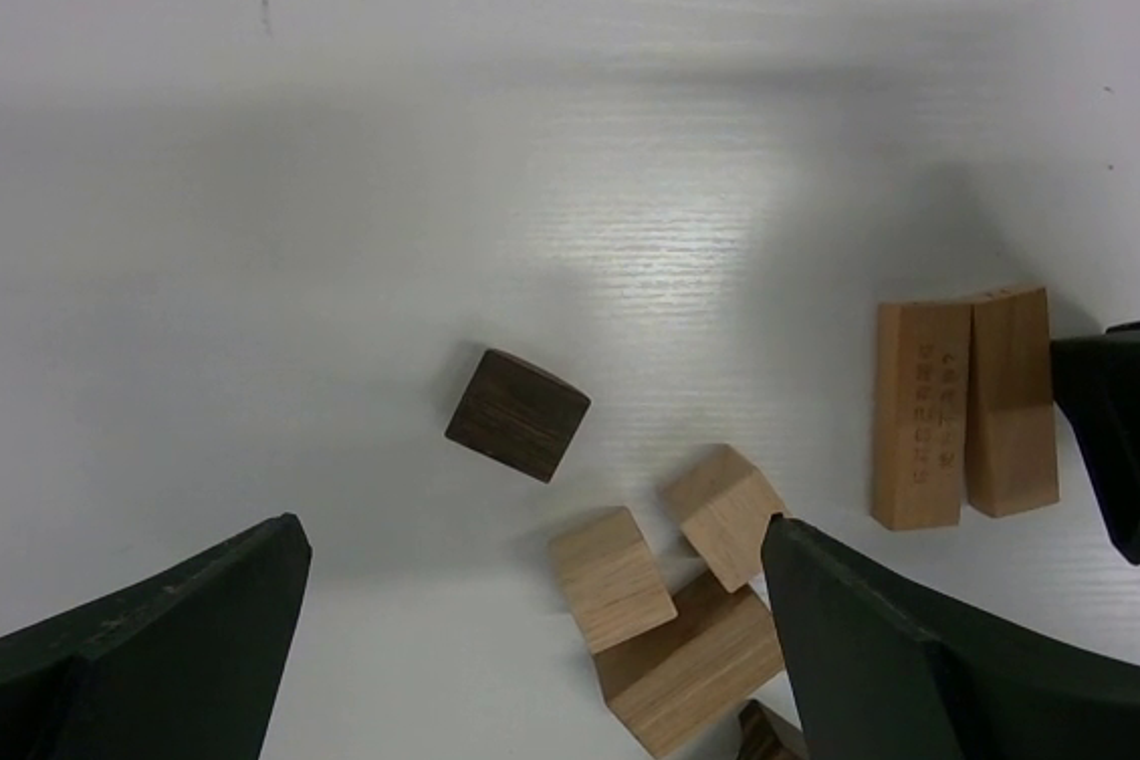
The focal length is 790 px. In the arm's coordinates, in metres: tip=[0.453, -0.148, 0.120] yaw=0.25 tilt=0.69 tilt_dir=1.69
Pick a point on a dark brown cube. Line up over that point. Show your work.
Dark brown cube: pixel (521, 414)
Where the gripper would land: (510, 441)
Error right in the picture ≈ 0.004 m
Error up in the picture ≈ 0.008 m
Picture right, in the arm's axes = (cos(yaw), sin(yaw)) = (cos(0.25), sin(0.25)) = (0.969, 0.247)
Picture up, in the arm's axes = (-sin(yaw), cos(yaw)) = (-0.247, 0.969)
Move = error right * picture right + error up * picture up = 0.004 * (0.969, 0.247) + 0.008 * (-0.247, 0.969) = (0.002, 0.009) m
Target = tip + move = (0.453, -0.148) + (0.002, 0.009) = (0.455, -0.139) m
Distance to move = sqrt(0.002^2 + 0.009^2) = 0.009 m
Already lined up (within 0.02 m)? 0.009 < 0.02, so yes
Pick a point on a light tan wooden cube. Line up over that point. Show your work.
Light tan wooden cube: pixel (723, 502)
Where the gripper would land: (510, 441)
Error right in the picture ≈ 0.063 m
Error up in the picture ≈ -0.018 m
Picture right, in the arm's axes = (cos(yaw), sin(yaw)) = (cos(0.25), sin(0.25)) = (0.969, 0.247)
Picture up, in the arm's axes = (-sin(yaw), cos(yaw)) = (-0.247, 0.969)
Move = error right * picture right + error up * picture up = 0.063 * (0.969, 0.247) + (-0.018) * (-0.247, 0.969) = (0.065, -0.002) m
Target = tip + move = (0.453, -0.148) + (0.065, -0.002) = (0.518, -0.150) m
Distance to move = sqrt(0.065^2 + (-0.002)^2) = 0.065 m
Already lined up (within 0.02 m)? 0.065 >= 0.02, so no
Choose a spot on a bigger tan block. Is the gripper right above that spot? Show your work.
Bigger tan block: pixel (676, 676)
Where the gripper would land: (510, 441)
Error right in the picture ≈ 0.051 m
Error up in the picture ≈ -0.076 m
Picture right, in the arm's axes = (cos(yaw), sin(yaw)) = (cos(0.25), sin(0.25)) = (0.969, 0.247)
Picture up, in the arm's axes = (-sin(yaw), cos(yaw)) = (-0.247, 0.969)
Move = error right * picture right + error up * picture up = 0.051 * (0.969, 0.247) + (-0.076) * (-0.247, 0.969) = (0.068, -0.061) m
Target = tip + move = (0.453, -0.148) + (0.068, -0.061) = (0.521, -0.209) m
Distance to move = sqrt(0.068^2 + (-0.061)^2) = 0.091 m
Lined up (within 0.02 m)? 0.091 >= 0.02, so no
